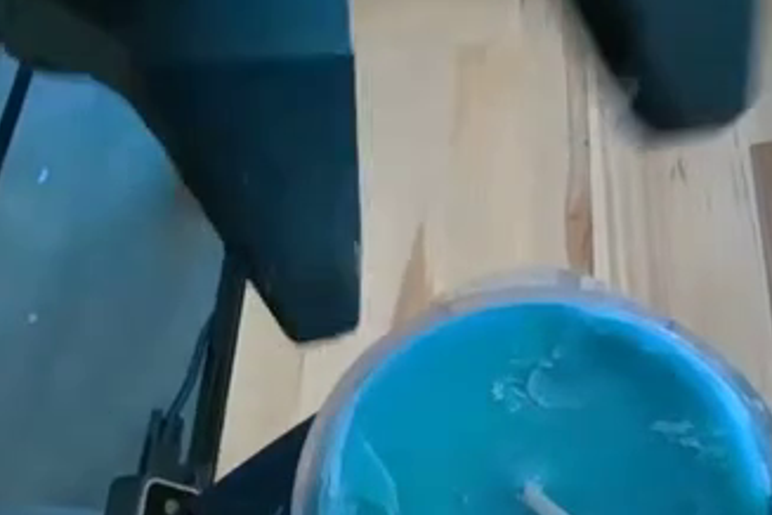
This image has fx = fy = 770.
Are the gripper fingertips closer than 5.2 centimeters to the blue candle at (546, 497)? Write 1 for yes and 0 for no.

1

